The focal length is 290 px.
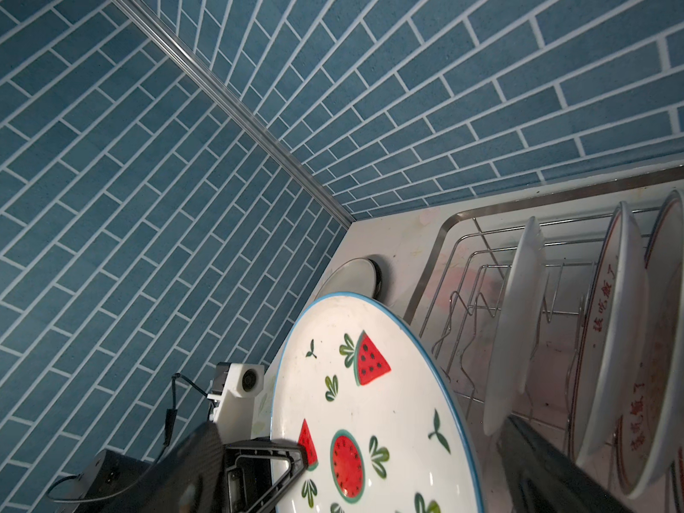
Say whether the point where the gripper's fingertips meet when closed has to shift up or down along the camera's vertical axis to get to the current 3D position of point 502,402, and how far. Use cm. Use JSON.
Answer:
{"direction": "down", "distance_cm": 4.2}

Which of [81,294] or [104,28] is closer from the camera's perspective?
[81,294]

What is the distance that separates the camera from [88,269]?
0.620m

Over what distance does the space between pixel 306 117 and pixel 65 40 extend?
1.578ft

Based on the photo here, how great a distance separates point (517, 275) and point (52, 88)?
85.5cm

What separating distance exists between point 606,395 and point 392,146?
542mm

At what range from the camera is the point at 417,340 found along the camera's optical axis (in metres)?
0.143

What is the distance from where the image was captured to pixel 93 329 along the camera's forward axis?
2.033ft

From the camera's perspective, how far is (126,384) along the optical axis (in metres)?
0.643

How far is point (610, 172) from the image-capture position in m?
0.382

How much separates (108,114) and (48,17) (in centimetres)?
17.1

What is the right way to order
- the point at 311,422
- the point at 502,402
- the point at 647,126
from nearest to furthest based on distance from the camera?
1. the point at 502,402
2. the point at 311,422
3. the point at 647,126

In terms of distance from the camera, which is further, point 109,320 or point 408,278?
point 109,320

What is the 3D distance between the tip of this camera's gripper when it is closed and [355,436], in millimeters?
108

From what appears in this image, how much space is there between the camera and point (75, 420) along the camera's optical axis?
0.598 metres

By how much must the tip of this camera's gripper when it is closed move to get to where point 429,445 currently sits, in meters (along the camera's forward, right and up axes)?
(0.045, 0.040, -0.033)

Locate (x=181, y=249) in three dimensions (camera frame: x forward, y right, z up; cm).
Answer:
(70.9, -38.1, 1.4)

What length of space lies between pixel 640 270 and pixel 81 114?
88.0cm

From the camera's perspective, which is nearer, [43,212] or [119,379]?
[43,212]

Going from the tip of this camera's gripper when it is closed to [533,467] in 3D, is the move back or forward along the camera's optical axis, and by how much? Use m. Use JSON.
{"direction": "back", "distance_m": 0.022}

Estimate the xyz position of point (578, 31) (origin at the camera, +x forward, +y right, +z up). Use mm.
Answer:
(314, 261, 232)

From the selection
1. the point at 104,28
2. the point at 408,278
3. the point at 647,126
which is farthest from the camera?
the point at 104,28

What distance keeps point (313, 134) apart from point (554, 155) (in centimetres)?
49.8

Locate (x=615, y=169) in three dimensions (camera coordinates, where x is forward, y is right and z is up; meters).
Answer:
(0.384, 0.379, 0.114)

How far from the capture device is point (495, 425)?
7.96 inches

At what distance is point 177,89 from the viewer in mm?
718

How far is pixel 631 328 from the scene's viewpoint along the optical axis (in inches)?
5.50
